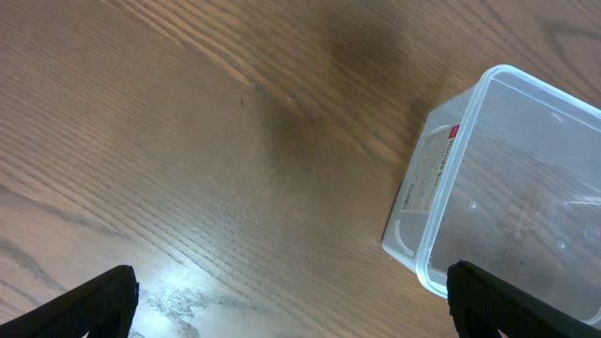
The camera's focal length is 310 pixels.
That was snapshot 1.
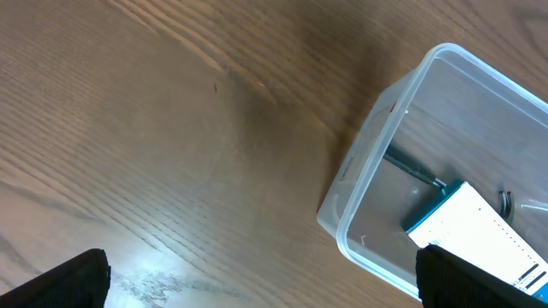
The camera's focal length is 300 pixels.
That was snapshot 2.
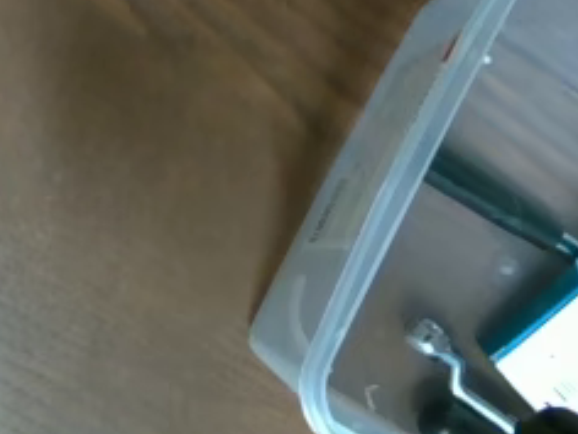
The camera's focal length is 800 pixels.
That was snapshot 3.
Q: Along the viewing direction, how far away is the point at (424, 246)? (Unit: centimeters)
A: about 34.2 centimeters
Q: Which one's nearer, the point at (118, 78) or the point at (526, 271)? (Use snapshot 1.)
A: the point at (118, 78)
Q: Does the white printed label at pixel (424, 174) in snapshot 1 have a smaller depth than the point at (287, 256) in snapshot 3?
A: yes
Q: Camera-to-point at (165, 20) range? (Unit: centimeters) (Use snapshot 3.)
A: about 30.7 centimeters
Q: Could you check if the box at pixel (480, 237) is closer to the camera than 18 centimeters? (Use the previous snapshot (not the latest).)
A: no
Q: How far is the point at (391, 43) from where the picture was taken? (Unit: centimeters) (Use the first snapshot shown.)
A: about 33.3 centimeters
